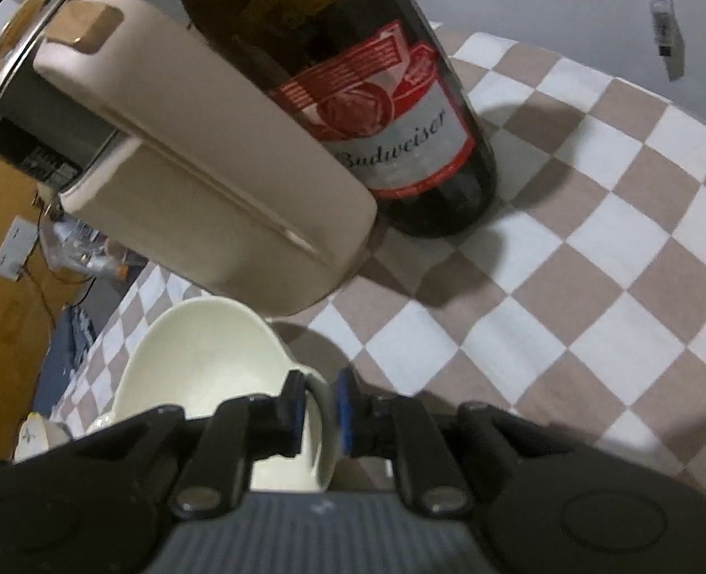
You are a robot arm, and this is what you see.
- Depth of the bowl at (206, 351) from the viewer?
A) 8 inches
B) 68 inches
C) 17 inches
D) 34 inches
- A
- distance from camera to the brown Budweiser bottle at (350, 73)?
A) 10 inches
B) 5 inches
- B
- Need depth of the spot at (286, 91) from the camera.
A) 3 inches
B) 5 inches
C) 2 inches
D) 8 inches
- B
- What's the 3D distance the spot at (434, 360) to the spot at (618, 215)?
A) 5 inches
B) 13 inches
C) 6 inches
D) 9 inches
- A
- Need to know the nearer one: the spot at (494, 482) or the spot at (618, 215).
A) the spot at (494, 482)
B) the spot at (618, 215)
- A
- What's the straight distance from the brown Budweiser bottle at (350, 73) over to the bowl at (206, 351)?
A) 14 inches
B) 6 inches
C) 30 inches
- B
